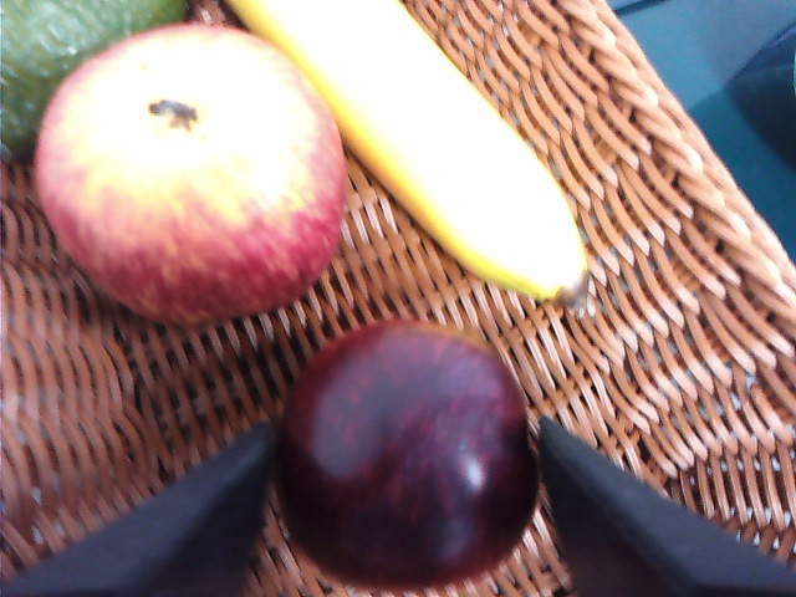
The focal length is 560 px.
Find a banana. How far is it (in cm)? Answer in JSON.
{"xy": [423, 138], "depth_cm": 15.4}
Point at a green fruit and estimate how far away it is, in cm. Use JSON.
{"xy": [62, 37], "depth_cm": 14.3}
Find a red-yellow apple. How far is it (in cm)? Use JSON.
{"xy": [188, 168], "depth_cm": 11.6}
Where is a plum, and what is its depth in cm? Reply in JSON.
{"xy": [404, 454], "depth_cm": 10.3}
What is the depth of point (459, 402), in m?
0.109
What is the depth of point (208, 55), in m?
0.125
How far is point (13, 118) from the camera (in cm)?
14.8
